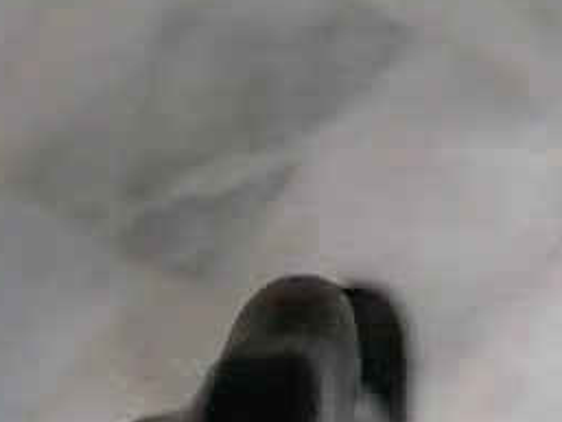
Say the depth of the spot at pixel x=300, y=241. Give it in m.
=> 0.623 metres
The spot at pixel x=458, y=25 is how far from the spot at pixel x=532, y=22? Give it in m.
=> 0.053 metres
So how far away from us is the spot at pixel x=497, y=280 in this picture? Give it in m.
=> 0.600 metres
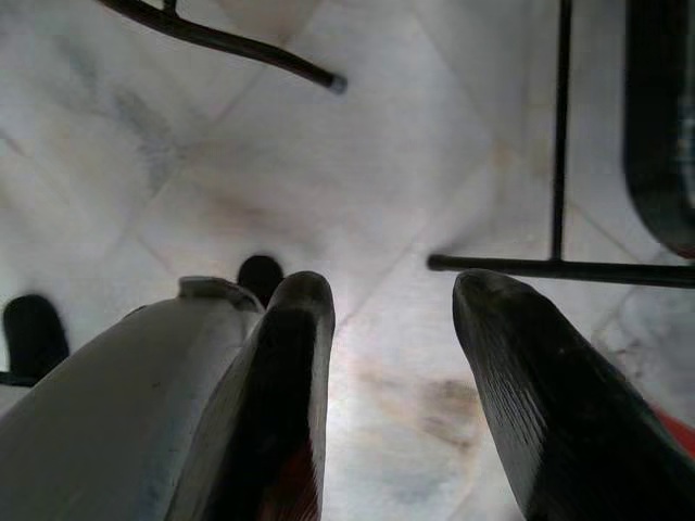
Say the depth of the spot at pixel x=692, y=117. Give it in m.
=> 0.237 metres
The pale tiled floor near x=217, y=163 is how far from the spot at pixel x=692, y=117? Give it in m.
=> 0.521 metres
So how far away from us is the spot at pixel x=80, y=333 in this picture? Give it in m.
=> 0.597 metres
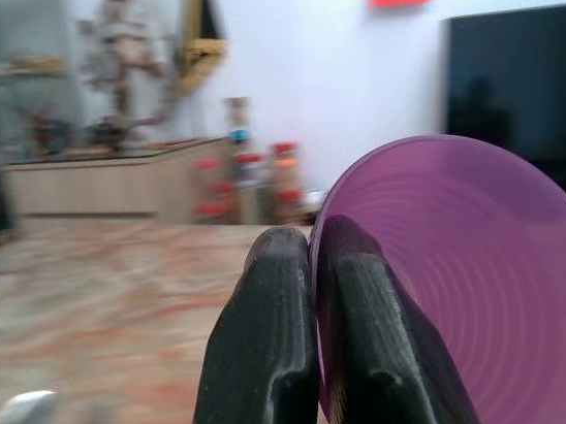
Say the depth of the spot at pixel x=492, y=195. Give it in m.
=> 0.128 metres
The spot at pixel x=379, y=155 is how far from the spot at pixel x=427, y=298? Give it in m.
=> 0.059 metres
So how far away from us is the spot at pixel x=558, y=340 in this picture? Give it in m.
=> 0.114 metres
